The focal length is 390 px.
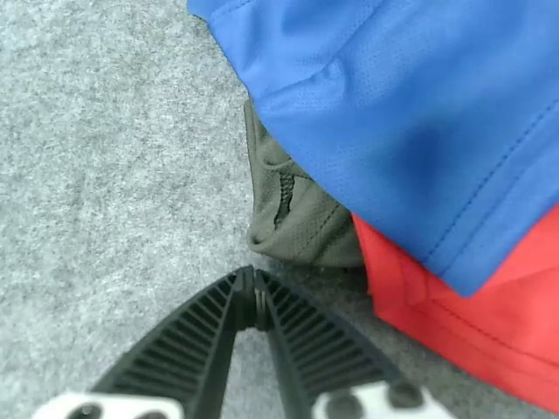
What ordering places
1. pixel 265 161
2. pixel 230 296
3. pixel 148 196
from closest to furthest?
pixel 230 296 < pixel 265 161 < pixel 148 196

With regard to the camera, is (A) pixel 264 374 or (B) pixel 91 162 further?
(B) pixel 91 162

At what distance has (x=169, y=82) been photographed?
0.184m

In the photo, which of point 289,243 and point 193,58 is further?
point 193,58

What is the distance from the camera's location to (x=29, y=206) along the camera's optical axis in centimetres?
16.9

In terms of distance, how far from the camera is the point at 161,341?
95 mm

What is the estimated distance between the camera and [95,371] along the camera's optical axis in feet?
0.489

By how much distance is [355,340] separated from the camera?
0.093 m

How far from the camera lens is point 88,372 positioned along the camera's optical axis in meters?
0.149

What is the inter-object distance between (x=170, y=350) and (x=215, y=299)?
0.024 m

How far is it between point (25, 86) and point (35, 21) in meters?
0.038

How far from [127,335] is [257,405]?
0.056 m

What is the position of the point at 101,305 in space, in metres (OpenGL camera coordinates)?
(-0.069, -0.037, -0.156)

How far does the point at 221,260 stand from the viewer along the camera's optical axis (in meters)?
0.160

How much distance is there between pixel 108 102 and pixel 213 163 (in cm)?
5.8

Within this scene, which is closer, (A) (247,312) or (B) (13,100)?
(A) (247,312)

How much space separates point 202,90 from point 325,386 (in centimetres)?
14.4

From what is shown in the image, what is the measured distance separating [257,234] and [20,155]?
116 millimetres

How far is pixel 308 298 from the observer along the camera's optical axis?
0.110 metres

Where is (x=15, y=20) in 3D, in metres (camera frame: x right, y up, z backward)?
(-0.132, 0.096, -0.197)

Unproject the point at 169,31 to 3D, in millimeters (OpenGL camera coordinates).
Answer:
(-53, 87, -192)

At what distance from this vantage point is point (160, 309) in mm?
155

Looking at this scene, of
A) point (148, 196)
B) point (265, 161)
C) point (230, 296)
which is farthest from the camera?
point (148, 196)
